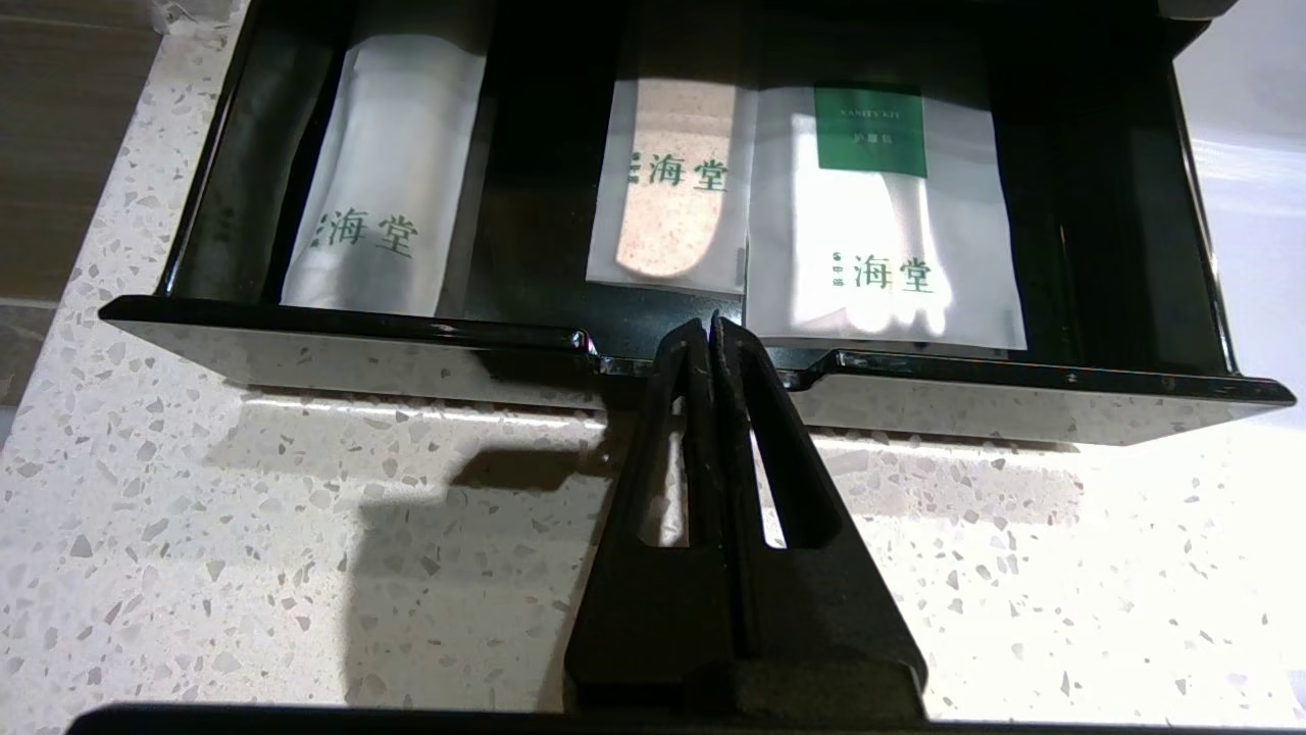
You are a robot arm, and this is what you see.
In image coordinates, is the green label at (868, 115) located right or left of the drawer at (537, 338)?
right
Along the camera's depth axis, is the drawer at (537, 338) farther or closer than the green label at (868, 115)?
closer
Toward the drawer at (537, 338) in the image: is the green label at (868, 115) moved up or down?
down
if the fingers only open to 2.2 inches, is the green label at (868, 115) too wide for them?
no
